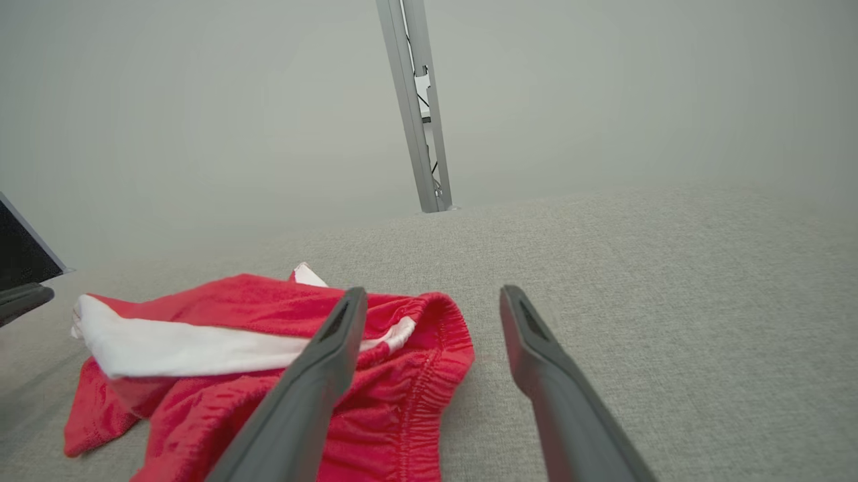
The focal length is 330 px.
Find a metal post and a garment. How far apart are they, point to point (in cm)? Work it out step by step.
Metal post: at (415, 106), depth ≈ 60.0 cm
Garment: at (234, 347), depth ≈ 15.4 cm
Difference in the image plane ≈ 33.4 cm
Depth difference = 60.0 − 15.4 = 44.6 cm
Total distance = √(difference in the image plane² + depth difference²) = √(33.4² + 44.6²) = 55.7 cm
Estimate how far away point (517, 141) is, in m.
0.623
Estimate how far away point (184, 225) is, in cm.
76.0
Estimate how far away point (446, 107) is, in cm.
60.0
